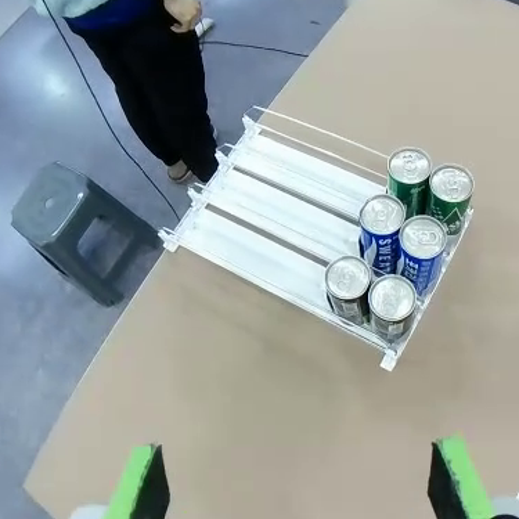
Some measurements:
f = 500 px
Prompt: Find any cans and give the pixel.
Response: column 402, row 244

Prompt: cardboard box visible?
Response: no

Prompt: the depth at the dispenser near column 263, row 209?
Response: 0.721 m

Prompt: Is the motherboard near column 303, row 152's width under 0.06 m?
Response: This photo doesn't show any motherboard.

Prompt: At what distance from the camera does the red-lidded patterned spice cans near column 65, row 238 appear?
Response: This photo doesn't show any red-lidded patterned spice cans.

